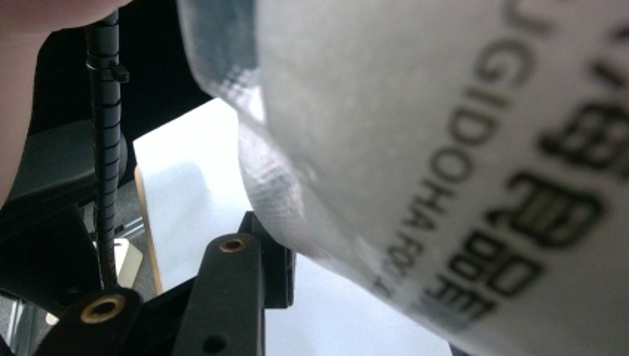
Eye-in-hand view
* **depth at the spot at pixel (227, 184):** 0.304 metres
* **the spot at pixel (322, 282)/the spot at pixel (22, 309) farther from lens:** the spot at pixel (22, 309)
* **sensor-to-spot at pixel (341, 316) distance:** 0.205 metres
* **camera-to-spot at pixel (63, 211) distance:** 0.252 metres
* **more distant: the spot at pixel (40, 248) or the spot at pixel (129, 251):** the spot at pixel (129, 251)
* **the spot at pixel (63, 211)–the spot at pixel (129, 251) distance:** 0.929 metres
